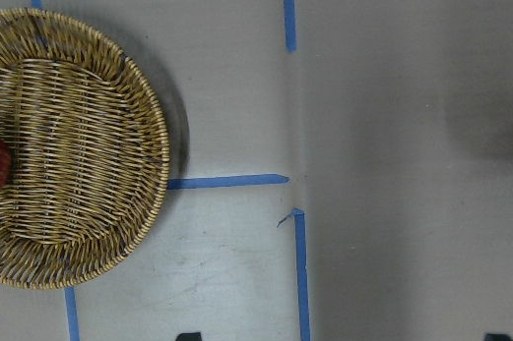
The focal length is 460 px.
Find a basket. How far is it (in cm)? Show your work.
Pixel: (74, 110)
Edge pixels: (73, 19), (73, 284)
Span in pixels = 284 - 19 = 265 px
Physical span ~ 23.6 cm
Distance from the camera = focal length * physical span / span in pixels = 460 * 23.6 / 265 = 41.0 cm
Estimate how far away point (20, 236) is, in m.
0.448
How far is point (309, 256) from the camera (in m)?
0.461
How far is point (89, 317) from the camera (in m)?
0.472
